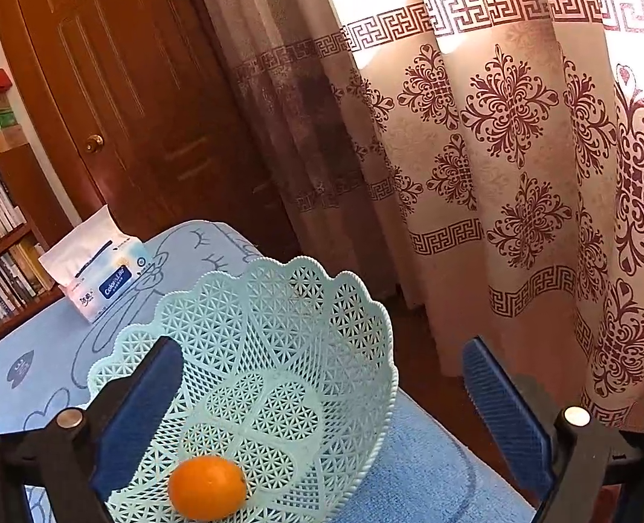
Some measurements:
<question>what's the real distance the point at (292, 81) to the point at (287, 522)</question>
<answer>89.1 cm</answer>
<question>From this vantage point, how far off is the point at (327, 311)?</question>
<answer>24.1 cm</answer>
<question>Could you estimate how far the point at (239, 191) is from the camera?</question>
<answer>137.3 cm</answer>
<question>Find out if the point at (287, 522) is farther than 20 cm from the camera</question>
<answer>no</answer>
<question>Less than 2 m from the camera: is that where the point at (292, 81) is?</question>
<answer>yes</answer>
